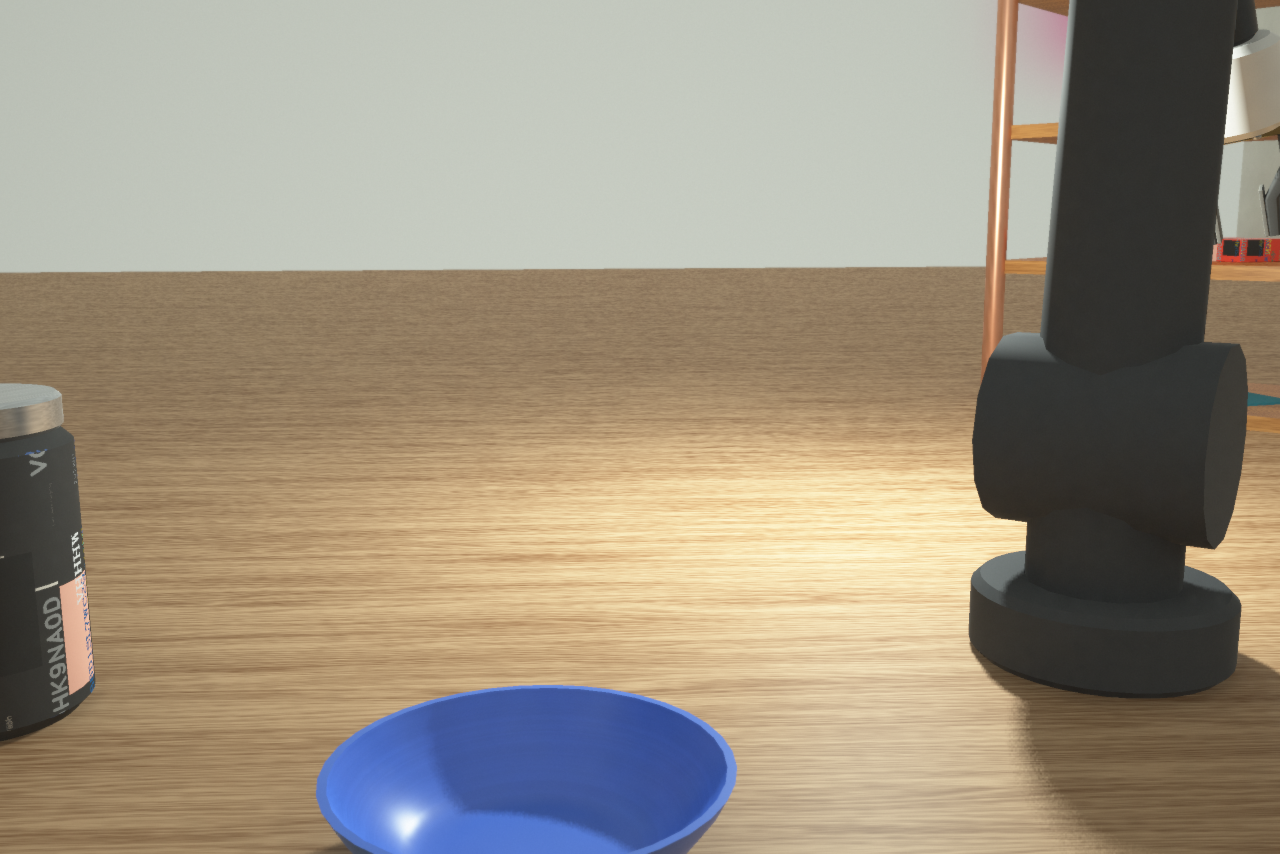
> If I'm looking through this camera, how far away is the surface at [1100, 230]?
19.8 inches or so.
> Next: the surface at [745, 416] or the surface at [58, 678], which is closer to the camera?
The surface at [58, 678] is the nearer one.
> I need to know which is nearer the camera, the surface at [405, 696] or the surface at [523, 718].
The surface at [523, 718].
